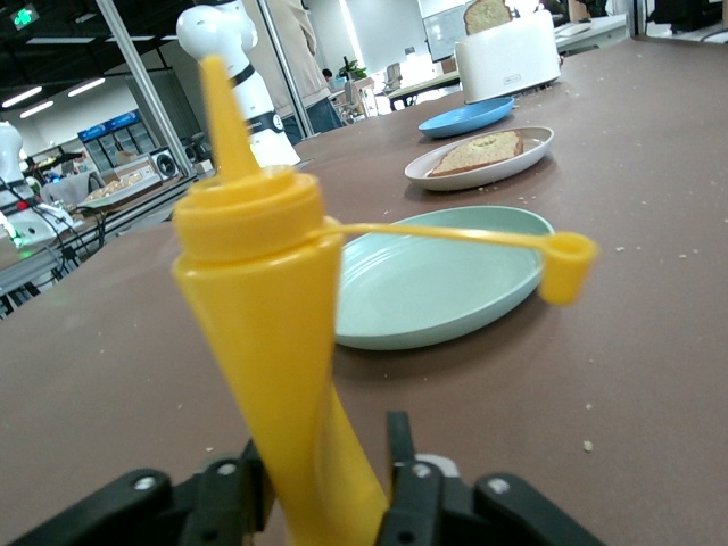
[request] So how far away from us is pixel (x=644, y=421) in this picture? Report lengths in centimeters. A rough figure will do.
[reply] approx. 18 centimeters
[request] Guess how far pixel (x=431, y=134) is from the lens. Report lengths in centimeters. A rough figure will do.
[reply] approx. 89 centimeters
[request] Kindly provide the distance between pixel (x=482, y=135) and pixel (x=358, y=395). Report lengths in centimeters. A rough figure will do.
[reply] approx. 53 centimeters
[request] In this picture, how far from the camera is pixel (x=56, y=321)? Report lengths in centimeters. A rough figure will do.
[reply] approx. 58 centimeters
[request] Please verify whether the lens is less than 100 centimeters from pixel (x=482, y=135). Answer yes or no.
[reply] yes
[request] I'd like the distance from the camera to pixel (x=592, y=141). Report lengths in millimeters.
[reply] approx. 557 millimeters
